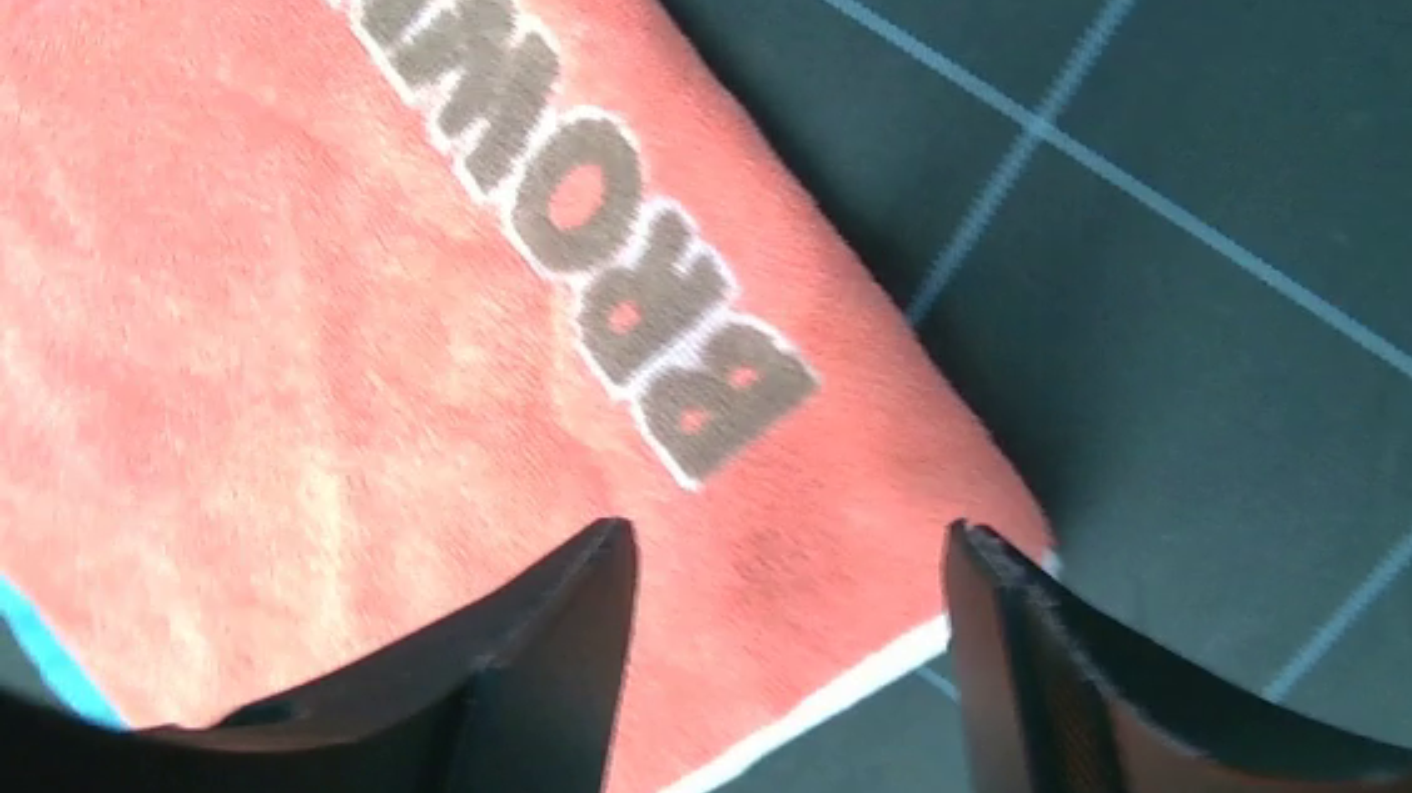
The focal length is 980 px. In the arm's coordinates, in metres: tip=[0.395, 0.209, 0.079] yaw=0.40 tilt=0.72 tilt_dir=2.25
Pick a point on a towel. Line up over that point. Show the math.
Towel: at (409, 268)
Where the gripper would land: (851, 467)
Error right in the picture ≈ -0.099 m
Error up in the picture ≈ 0.039 m
Picture right, in the arm's axes = (cos(yaw), sin(yaw)) = (cos(0.40), sin(0.40)) = (0.921, 0.389)
Picture up, in the arm's axes = (-sin(yaw), cos(yaw)) = (-0.389, 0.921)
Move = error right × picture right + error up × picture up = -0.099 × (0.921, 0.389) + 0.039 × (-0.389, 0.921) = (-0.106, -0.003) m
New position = tip + move = (0.395, 0.209) + (-0.106, -0.003) = (0.289, 0.206) m
Distance to move = √((-0.106)² + (-0.003)²) = 0.106 m
Lined up to begin with (within 0.02 m)? 0.106 ≥ 0.02, so no
